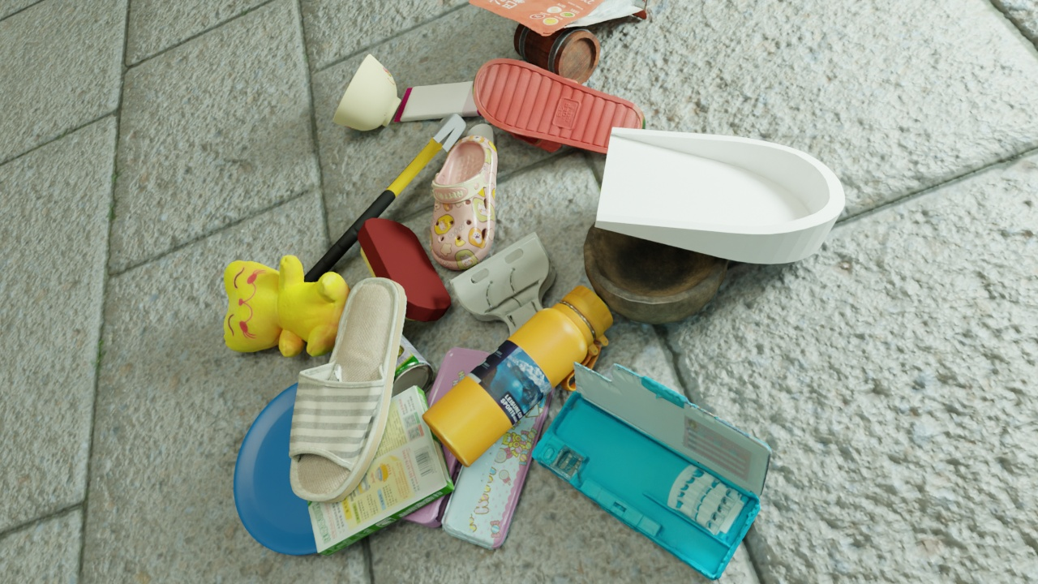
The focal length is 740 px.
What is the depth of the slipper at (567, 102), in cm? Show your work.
Edge pixels: (480, 67), (642, 128)
Actual span across the line of sight: about 23.8 cm
Span in the image = sqrt((642 - 480)^2 + (128 - 67)^2) = 173 px
Distance = focal length * actual span / span in the image = 740 * 23.8 / 173 = 101.8 cm
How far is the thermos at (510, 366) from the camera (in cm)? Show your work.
Edge pixels: (446, 448), (607, 305)
Actual span across the line of sight: about 24.0 cm
Span in the image = sqrt((607 - 446)^2 + (448 - 305)^2) = 215 px
Distance = focal length * actual span / span in the image = 740 * 24.0 / 215 = 82.6 cm
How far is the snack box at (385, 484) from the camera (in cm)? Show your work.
Edge pixels: (308, 512), (439, 443)
Actual span across the line of sight: about 16.8 cm
Span in the image = sqrt((439 - 308)^2 + (512 - 443)^2) = 148 px
Distance = focal length * actual span / span in the image = 740 * 16.8 / 148 = 84.0 cm
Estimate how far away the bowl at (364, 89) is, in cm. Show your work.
Edge pixels: (375, 57), (340, 125)
Actual span across the line of sight: about 11.8 cm
Span in the image = sqrt((375 - 340)^2 + (125 - 57)^2) = 76 px
Distance = focal length * actual span / span in the image = 740 * 11.8 / 76 = 114.9 cm
